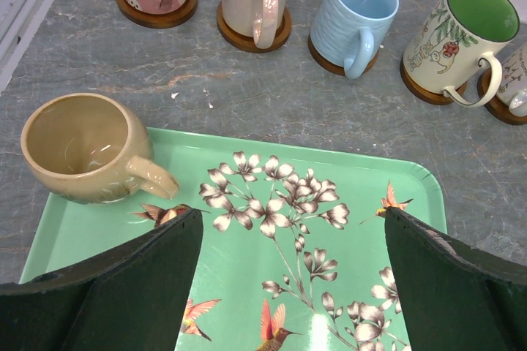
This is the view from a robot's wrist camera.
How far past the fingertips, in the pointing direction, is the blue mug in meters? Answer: about 0.309 meters
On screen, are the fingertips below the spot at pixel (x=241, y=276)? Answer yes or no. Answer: no
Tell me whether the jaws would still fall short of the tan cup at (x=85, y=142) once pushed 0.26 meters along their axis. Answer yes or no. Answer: no
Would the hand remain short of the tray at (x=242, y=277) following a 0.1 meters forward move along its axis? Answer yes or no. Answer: no
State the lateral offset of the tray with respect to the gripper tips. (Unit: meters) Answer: left by 0.055 meters
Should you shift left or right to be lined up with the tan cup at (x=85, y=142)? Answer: left
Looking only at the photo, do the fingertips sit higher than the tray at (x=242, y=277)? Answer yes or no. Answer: yes
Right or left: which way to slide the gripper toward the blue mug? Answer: right
